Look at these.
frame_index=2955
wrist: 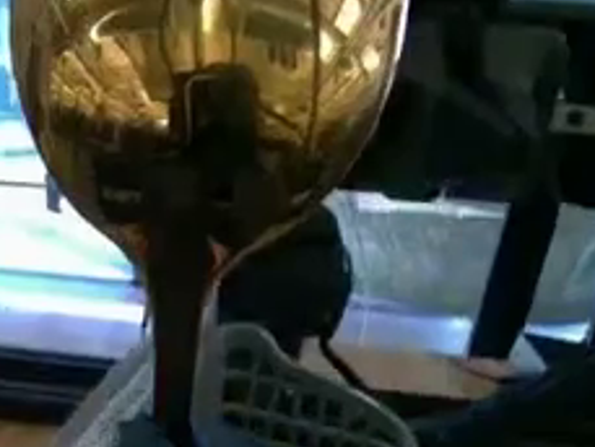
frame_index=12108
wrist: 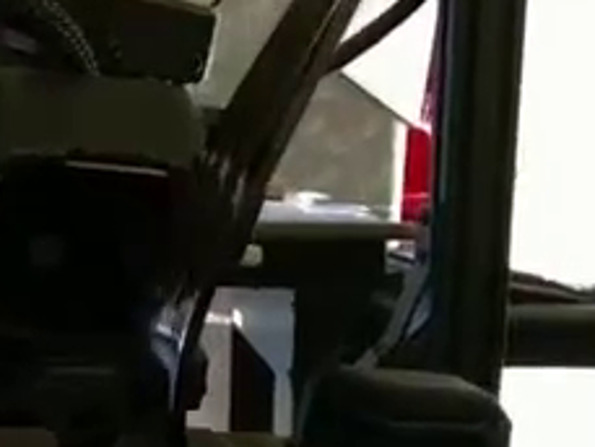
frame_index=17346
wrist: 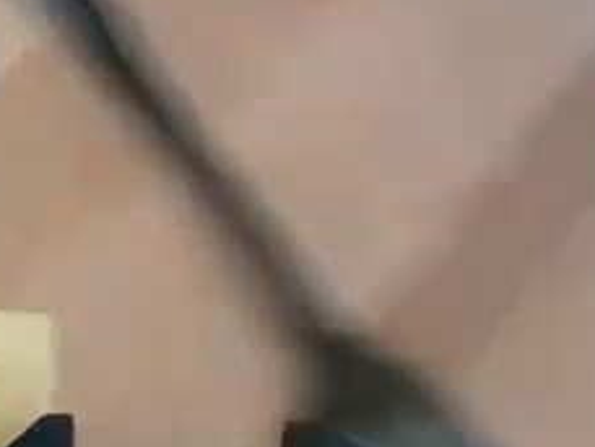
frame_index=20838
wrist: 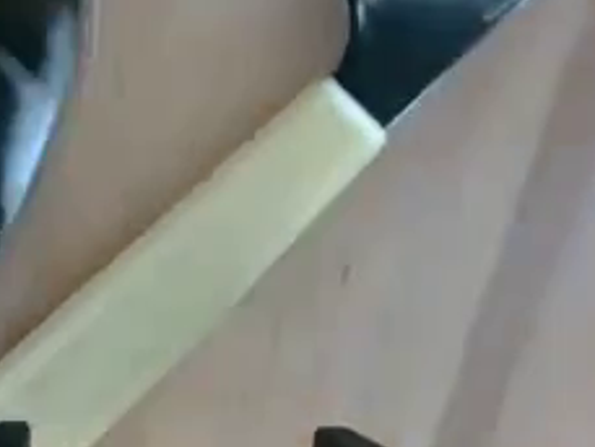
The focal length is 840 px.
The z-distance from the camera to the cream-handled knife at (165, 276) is 11.2 centimeters.
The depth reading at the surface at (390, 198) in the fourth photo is 11.2 centimeters.
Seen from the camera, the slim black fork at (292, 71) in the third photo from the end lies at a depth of 17.2 centimeters.
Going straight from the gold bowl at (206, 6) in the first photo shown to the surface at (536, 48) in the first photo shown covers 25.4 centimeters.
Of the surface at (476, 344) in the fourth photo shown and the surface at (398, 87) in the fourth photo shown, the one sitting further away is the surface at (476, 344) in the fourth photo shown.
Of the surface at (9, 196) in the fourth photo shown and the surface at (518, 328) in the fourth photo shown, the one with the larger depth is the surface at (518, 328) in the fourth photo shown.
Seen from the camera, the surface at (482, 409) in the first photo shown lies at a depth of 60.6 centimeters.
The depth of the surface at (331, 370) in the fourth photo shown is 12.4 centimeters.
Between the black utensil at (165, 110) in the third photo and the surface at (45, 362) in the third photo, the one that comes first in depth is the surface at (45, 362) in the third photo.
